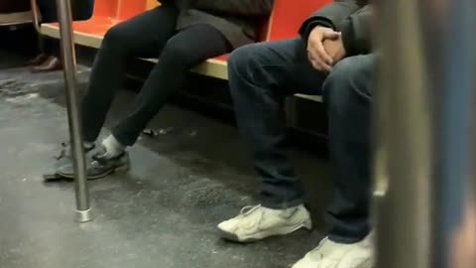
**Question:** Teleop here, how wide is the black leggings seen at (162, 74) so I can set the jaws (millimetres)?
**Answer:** Best guess: 295 millimetres.

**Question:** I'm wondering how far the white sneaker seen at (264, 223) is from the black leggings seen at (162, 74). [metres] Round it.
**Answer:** I'd say 0.75 metres.

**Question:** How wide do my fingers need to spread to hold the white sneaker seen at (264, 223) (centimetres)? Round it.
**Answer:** roughly 9 centimetres

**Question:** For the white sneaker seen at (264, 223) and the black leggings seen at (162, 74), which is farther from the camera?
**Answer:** It's the black leggings.

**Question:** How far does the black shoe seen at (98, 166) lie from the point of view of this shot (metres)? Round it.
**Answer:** It's roughly 3.76 metres from the lens.

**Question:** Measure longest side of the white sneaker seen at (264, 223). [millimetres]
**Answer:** It's 253 millimetres long.

